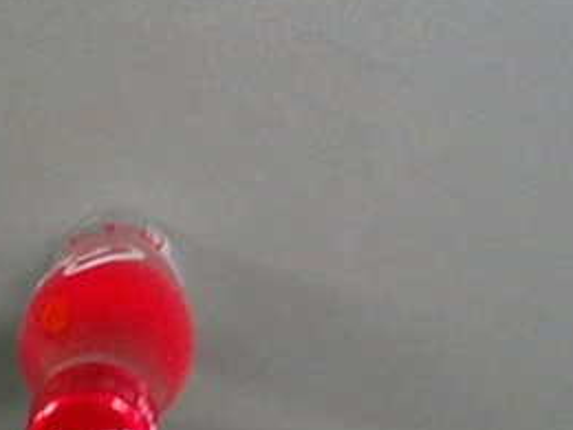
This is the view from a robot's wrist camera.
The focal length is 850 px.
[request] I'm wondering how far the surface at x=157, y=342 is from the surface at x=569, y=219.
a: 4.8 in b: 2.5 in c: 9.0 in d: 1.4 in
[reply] c: 9.0 in
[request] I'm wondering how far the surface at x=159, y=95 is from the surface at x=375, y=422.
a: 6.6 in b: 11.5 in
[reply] a: 6.6 in
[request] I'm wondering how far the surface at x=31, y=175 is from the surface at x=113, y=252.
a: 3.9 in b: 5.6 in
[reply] a: 3.9 in
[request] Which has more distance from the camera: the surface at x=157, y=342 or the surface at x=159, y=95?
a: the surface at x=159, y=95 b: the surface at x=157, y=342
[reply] a: the surface at x=159, y=95
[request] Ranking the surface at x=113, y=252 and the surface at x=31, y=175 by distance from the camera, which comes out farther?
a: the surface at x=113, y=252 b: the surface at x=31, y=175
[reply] b: the surface at x=31, y=175
